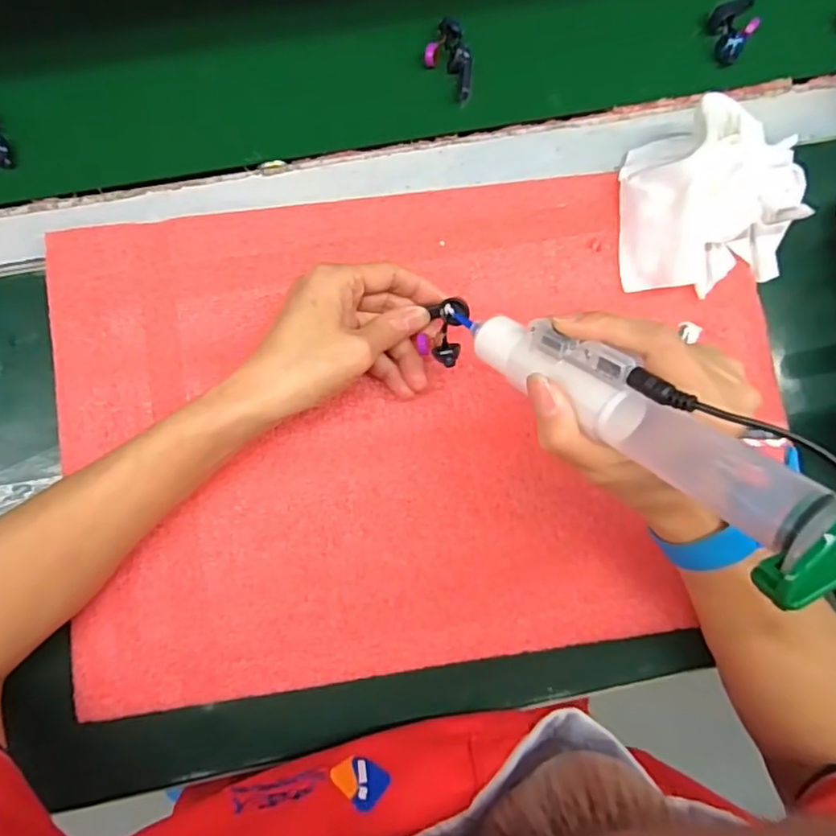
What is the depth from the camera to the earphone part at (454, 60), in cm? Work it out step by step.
Opposite edges: (457, 21), (457, 102)
Physical size across the view ≈ 5.1 cm
Size in pixels = 102 − 21 = 81 px
Focal length ≈ 610 px
Distance from the camera = focal length × physical size ÷ size in pixels = 610 × 5.1 ÷ 81 = 38.4 cm
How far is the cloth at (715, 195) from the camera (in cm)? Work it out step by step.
Opposite edges: (705, 93), (705, 296)
Physical size across the view ≈ 11.6 cm
Size in pixels = 296 − 93 = 203 px
Distance from the camera = focal length × physical size ÷ size in pixels = 610 × 11.6 ÷ 203 = 34.9 cm
